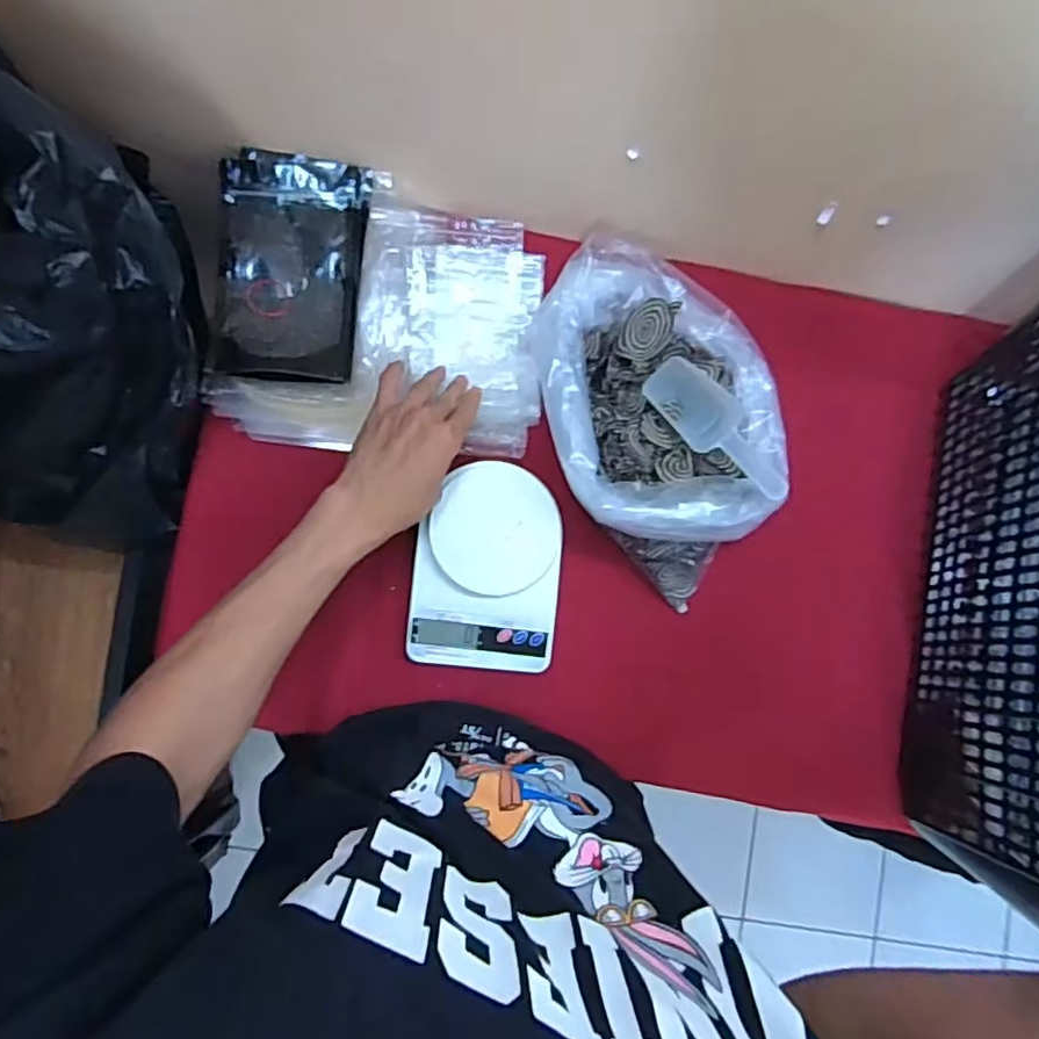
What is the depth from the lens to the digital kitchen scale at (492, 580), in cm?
61.2
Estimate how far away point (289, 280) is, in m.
0.599
